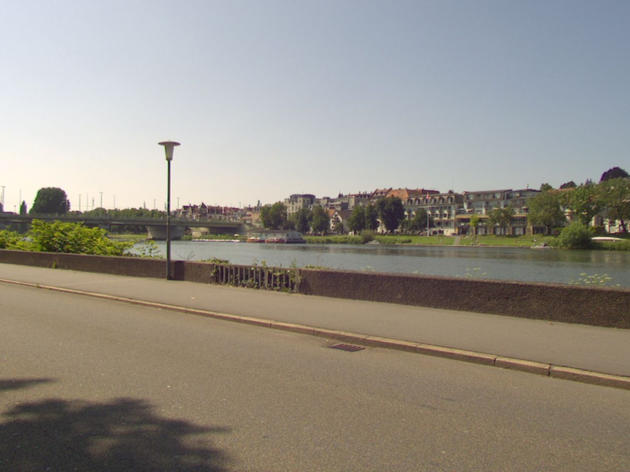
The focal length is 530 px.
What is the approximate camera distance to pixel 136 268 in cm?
1622

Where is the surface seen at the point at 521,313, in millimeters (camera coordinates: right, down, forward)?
(3419, 1244, 9055)

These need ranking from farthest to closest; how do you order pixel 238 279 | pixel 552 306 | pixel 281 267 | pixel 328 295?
1. pixel 238 279
2. pixel 281 267
3. pixel 328 295
4. pixel 552 306

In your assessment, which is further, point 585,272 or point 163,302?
point 163,302

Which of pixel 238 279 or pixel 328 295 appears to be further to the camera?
pixel 238 279

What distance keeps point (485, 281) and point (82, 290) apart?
9572 millimetres

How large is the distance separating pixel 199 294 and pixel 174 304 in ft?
5.47

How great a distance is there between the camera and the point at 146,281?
1491 cm

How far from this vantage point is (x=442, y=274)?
10.3 m

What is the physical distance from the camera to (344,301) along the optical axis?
1099cm

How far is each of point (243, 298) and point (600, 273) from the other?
6.76 meters

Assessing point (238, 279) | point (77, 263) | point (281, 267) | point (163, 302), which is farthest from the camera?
point (77, 263)

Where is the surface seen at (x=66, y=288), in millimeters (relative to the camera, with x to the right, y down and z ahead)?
(-6446, 1321, 13421)

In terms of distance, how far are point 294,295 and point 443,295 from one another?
3.45 metres

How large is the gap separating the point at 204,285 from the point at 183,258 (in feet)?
13.3

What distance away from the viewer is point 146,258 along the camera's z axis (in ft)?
62.5

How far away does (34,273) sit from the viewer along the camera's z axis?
18.2m

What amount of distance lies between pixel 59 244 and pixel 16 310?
1303 cm

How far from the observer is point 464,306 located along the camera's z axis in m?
9.72

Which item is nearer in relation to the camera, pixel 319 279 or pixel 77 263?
pixel 319 279

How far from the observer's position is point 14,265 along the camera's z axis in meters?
22.0

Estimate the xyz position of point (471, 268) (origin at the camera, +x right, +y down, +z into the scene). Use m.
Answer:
(3.15, 0.64, 10.93)

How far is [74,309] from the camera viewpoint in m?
10.3
